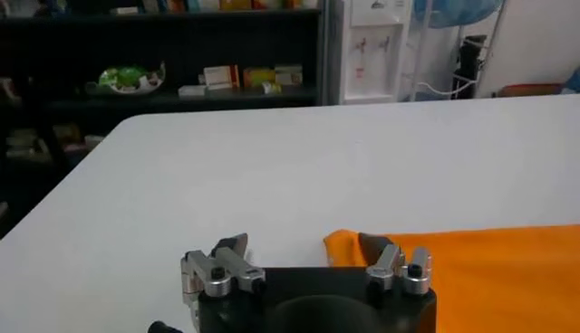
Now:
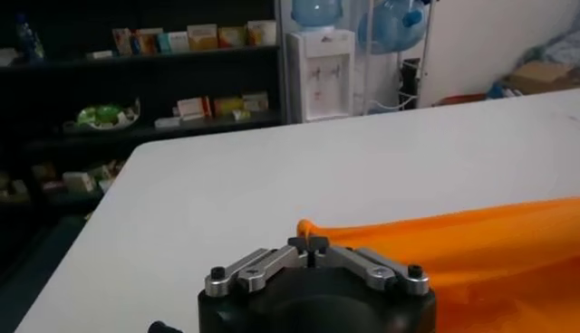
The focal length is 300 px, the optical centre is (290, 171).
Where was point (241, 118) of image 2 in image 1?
[271, 92]
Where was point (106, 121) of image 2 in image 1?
[128, 85]
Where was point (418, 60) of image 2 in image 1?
[484, 37]
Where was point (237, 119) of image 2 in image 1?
[267, 93]
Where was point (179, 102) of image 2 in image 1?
[206, 70]
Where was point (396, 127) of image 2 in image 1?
[478, 121]
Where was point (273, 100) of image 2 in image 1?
[308, 75]
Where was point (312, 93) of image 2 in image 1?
[353, 69]
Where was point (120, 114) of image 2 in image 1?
[143, 78]
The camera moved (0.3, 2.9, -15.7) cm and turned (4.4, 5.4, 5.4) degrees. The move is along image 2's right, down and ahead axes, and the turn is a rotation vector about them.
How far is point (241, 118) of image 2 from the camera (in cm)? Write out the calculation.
Same point in image 1: (271, 92)
Lens distortion: small
Corrected for the turn = (271, 92) rotated by (-4.4, -5.4, -5.4) degrees = (237, 119)
Disparity in x = 237 - 241 = -4 px, too small to triangulate
Estimated depth ≈ 165.5 cm
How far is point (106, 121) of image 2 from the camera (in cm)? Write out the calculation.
Same point in image 1: (128, 85)
Lens distortion: small
Corrected for the turn = (128, 85) rotated by (-4.4, -5.4, -5.4) degrees = (86, 123)
Disparity in x = 86 - 106 = -20 px
Pixels from centre = 86 - 290 = -204 px
Depth = (focal length * move right - pixels from centre * move ahead) / disparity = (300 * 0.3 - (-204) * (-15.7)) / (-20) = (90 - 3202.8) / (-20) = -3112.8 / (-20) = 155.6 cm
